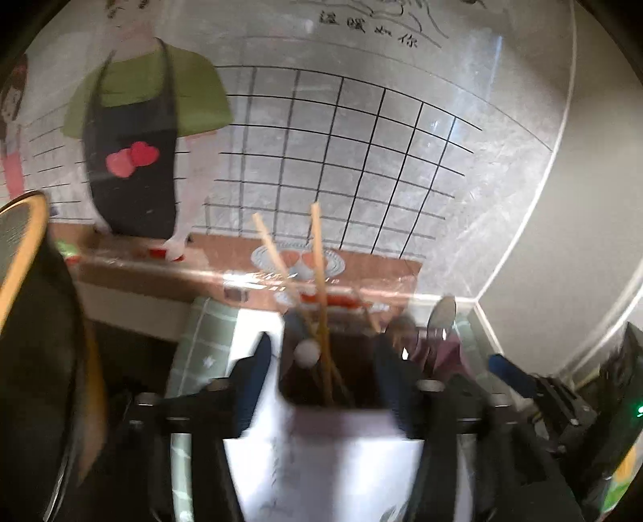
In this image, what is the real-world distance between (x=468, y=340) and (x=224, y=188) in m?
0.406

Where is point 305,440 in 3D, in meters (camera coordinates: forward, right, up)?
(0.223, -0.019, -0.183)

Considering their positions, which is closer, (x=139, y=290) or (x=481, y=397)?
(x=481, y=397)

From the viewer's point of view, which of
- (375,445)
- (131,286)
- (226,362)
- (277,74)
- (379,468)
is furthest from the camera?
(131,286)

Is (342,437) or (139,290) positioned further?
(139,290)

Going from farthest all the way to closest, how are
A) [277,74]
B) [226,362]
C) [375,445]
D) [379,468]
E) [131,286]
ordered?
[131,286]
[226,362]
[375,445]
[379,468]
[277,74]

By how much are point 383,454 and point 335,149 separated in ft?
1.089

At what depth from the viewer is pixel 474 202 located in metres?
0.262

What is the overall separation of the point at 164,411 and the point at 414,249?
0.309m

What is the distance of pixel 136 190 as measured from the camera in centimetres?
22.6

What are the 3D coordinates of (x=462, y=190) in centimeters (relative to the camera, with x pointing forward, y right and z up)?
(25.2, 16.7, 9.7)

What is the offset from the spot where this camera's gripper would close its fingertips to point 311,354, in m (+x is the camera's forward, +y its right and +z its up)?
(0.066, -0.009, -0.034)

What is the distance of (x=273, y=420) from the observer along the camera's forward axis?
233 mm

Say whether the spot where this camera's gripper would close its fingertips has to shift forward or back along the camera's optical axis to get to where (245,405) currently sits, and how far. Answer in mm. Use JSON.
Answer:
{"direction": "back", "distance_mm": 55}

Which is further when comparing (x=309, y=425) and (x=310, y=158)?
(x=310, y=158)

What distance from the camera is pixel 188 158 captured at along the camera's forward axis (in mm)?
214

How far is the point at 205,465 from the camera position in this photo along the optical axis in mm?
43

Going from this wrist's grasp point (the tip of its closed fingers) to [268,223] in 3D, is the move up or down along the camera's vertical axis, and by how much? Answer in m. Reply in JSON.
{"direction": "up", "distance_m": 0.089}

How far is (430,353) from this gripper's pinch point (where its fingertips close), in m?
0.167

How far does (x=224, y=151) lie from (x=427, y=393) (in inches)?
10.02

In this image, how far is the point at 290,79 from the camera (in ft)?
0.571

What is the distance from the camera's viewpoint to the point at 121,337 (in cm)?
25.1

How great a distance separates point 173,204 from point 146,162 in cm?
6.3

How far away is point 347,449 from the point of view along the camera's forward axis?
0.222m

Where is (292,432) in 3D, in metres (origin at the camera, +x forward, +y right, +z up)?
(0.216, -0.032, -0.167)

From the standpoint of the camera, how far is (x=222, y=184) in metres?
0.238

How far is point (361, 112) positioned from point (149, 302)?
1.235 ft
